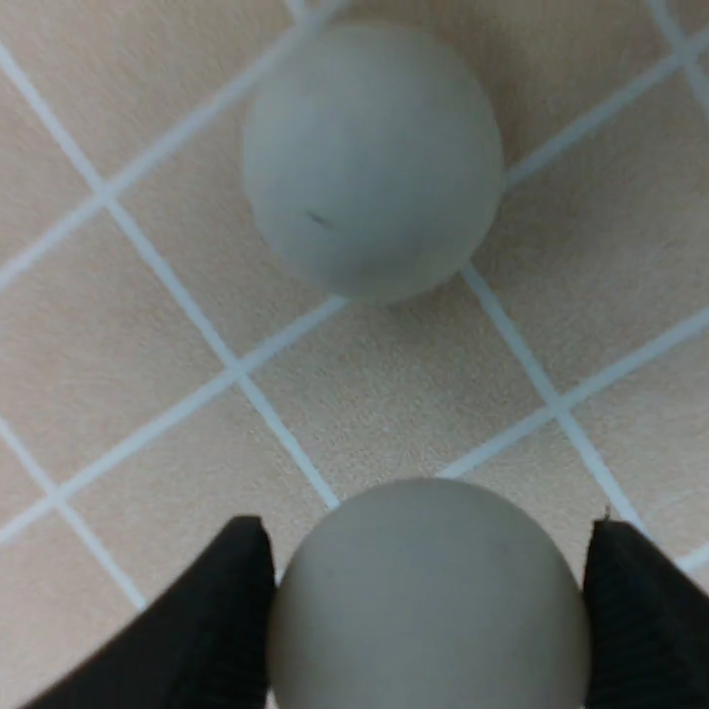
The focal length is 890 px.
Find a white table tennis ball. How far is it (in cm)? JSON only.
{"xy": [425, 592], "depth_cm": 9.6}
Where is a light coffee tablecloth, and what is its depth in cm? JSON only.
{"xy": [23, 324], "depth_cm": 16.8}
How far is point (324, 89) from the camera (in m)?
0.12
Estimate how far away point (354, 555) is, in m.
0.10
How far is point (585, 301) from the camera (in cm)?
15.7
